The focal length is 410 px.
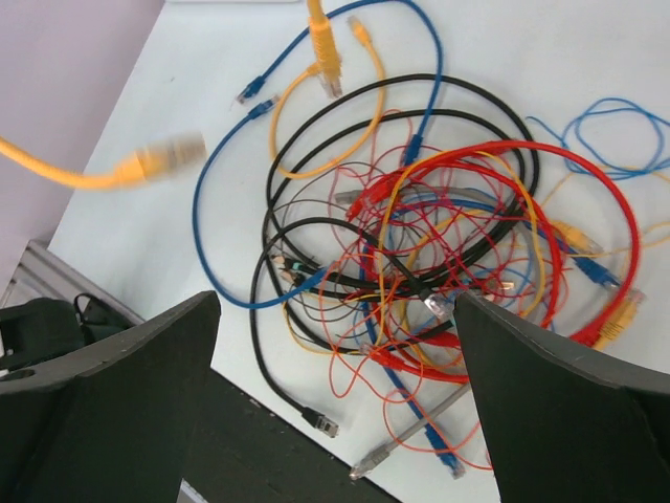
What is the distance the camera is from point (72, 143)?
2.214ft

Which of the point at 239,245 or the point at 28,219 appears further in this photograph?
the point at 28,219

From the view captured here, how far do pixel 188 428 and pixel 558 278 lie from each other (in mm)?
316

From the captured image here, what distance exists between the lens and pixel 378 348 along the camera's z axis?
0.37 m

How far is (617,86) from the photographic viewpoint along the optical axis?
363 mm

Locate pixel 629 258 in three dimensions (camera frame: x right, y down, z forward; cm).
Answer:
(23.7, 0.3, 33.1)

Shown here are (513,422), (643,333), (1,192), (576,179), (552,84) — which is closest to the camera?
(513,422)

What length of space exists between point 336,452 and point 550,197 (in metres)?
0.31

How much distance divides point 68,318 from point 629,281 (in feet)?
1.75

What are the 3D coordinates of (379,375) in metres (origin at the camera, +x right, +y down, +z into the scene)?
(0.038, 0.117, 0.395)

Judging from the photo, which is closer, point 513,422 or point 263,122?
point 513,422

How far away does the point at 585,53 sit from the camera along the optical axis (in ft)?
1.25

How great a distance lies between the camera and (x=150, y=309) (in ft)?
1.76

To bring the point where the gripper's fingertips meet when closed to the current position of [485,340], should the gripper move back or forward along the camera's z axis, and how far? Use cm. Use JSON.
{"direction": "back", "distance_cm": 3.1}

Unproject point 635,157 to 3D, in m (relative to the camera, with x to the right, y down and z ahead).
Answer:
(0.253, -0.082, 0.346)

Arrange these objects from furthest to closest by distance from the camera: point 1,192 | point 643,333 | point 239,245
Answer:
point 1,192, point 239,245, point 643,333

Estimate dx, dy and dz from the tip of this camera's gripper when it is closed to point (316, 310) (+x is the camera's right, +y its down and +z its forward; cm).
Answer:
(-2.3, 4.3, 28.6)

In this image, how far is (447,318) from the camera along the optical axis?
1.192 feet

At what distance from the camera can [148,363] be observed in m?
0.09

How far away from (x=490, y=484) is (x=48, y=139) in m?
0.76

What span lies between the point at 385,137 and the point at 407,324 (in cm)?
20.3

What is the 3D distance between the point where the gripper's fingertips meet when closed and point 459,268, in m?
0.24

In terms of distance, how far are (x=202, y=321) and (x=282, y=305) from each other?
32.5 centimetres

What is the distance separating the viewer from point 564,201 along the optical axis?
36.1 centimetres

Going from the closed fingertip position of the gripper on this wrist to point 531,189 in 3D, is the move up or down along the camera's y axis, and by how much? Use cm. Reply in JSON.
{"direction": "up", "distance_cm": 7.5}

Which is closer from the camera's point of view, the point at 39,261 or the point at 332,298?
the point at 332,298

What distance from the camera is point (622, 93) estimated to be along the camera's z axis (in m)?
0.36
